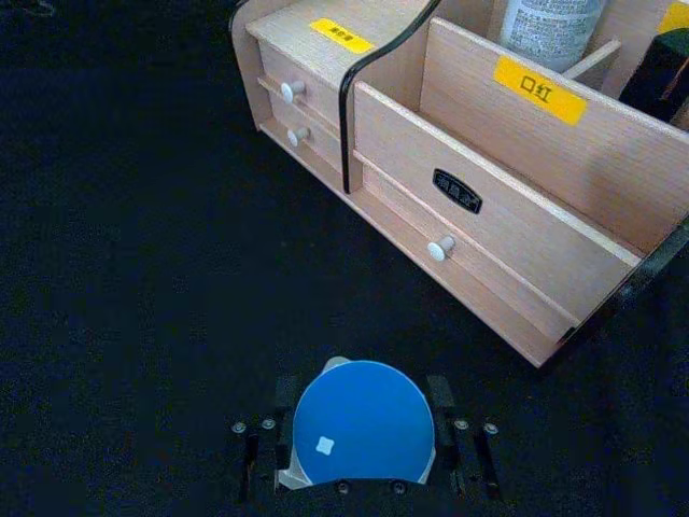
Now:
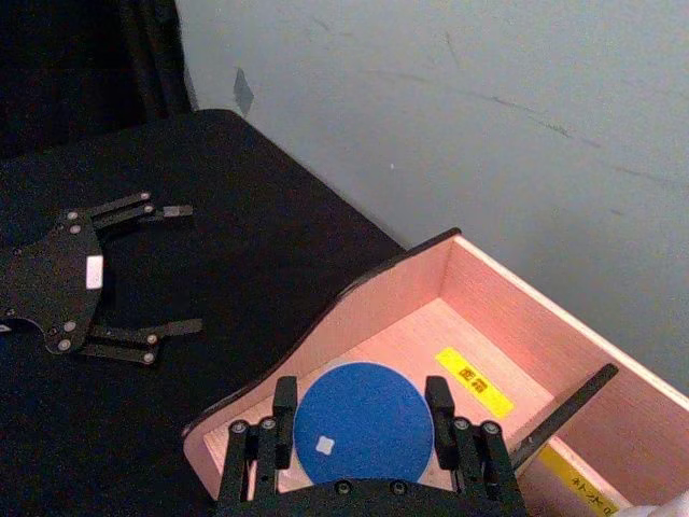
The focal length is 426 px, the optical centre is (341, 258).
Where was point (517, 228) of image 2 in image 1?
out of view
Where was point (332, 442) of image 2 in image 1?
moved
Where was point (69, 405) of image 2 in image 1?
[121, 96]
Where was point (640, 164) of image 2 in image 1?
out of view
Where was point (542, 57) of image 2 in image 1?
out of view
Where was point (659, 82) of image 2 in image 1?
out of view
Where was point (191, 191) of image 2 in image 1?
out of view
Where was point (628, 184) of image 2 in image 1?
out of view
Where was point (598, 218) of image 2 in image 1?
out of view
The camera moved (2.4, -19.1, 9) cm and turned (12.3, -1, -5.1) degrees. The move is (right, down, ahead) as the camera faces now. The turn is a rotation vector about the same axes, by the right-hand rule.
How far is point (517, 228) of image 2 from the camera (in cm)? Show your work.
Same point in image 1: out of view, so can't triangulate
Estimated depth ~ 33.4 cm
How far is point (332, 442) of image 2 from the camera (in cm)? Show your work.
Same point in image 1: it moved, so can't triangulate
Estimated depth ~ 14.8 cm
